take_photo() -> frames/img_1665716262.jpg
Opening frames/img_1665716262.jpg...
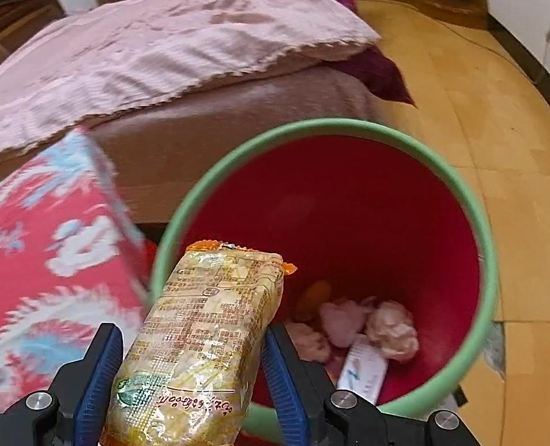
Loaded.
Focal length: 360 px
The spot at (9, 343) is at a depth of twenty centimetres.
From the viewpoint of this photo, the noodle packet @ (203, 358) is ten centimetres away.
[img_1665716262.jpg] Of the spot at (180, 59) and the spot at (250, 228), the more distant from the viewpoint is the spot at (180, 59).
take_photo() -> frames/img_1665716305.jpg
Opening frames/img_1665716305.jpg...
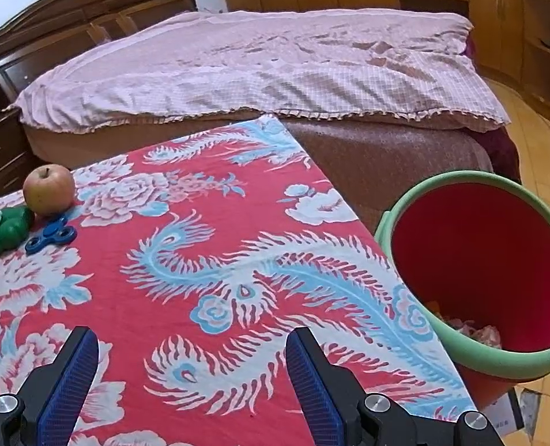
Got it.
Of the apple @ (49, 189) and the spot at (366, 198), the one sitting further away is the spot at (366, 198).
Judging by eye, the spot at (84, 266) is thirty-two centimetres from the camera.
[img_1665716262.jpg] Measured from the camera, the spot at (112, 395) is eight centimetres away.
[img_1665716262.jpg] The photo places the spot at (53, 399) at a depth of six centimetres.
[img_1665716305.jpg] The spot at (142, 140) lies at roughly one hundred five centimetres from the camera.
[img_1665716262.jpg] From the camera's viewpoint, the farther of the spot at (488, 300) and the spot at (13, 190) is the spot at (13, 190).
